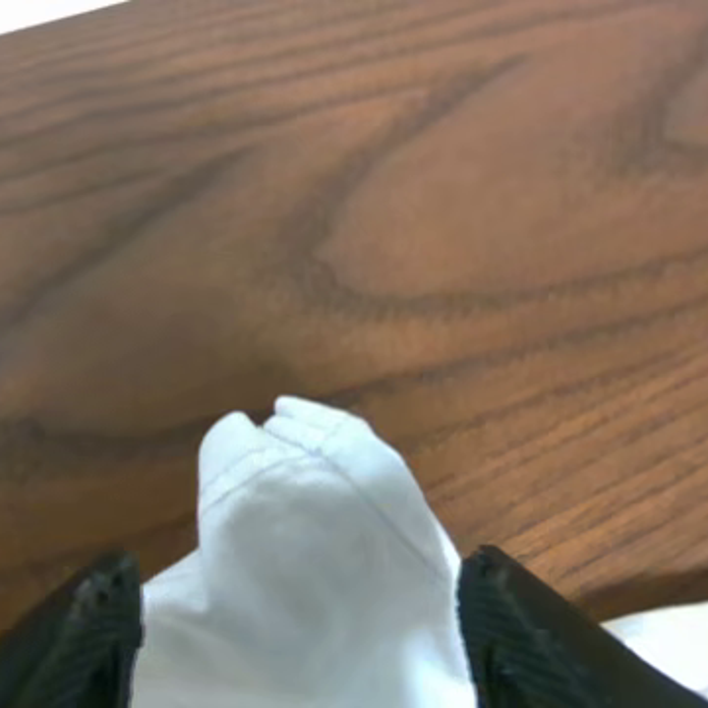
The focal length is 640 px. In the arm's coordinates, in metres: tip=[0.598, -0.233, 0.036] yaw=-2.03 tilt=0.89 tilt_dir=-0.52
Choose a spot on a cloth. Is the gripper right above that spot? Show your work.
Cloth: pixel (299, 618)
Spot straight below the gripper: (287, 590)
Offset right in the image ≈ 0.002 m
Offset up in the image ≈ -0.004 m
Image right, in the arm's axes = (cos(yaw), sin(yaw)) = (cos(-2.03), sin(-2.03)) = (-0.443, -0.896)
Image up, in the arm's axes = (-sin(yaw), cos(yaw)) = (0.896, -0.443)
Move = offset right · image right + offset up · image up = 0.002 · (-0.443, -0.896) + (-0.004) · (0.896, -0.443) = (-0.004, 0.000) m
New position = tip + move = (0.598, -0.233) + (-0.004, 0.000) = (0.594, -0.233) m
Distance to move = √((-0.004)² + 0.000²) = 0.004 m
Lined up (within 0.02 m)? 0.004 < 0.02, so yes
